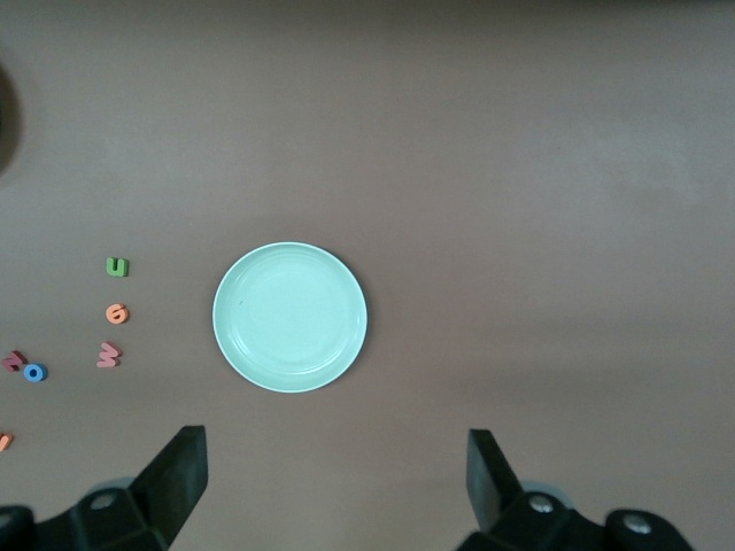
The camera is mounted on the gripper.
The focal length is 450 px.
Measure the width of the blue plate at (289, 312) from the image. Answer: Close to 7.9 inches.
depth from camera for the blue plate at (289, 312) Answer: It's 23.3 inches away.
